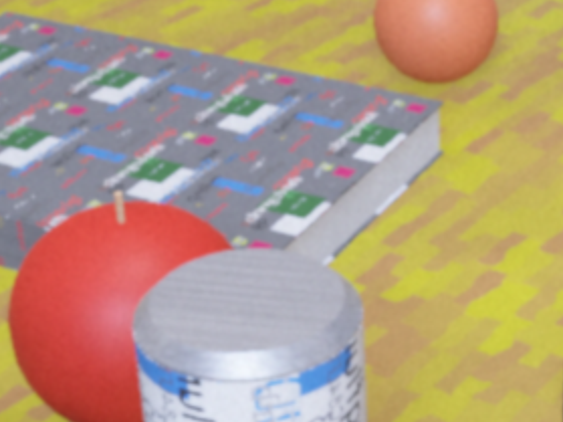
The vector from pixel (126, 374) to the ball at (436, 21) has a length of 302 millimetres.
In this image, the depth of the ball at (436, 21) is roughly 739 millimetres.
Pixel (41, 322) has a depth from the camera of 508 millimetres.
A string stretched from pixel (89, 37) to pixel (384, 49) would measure 142 millimetres.
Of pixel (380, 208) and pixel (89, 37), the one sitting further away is pixel (89, 37).
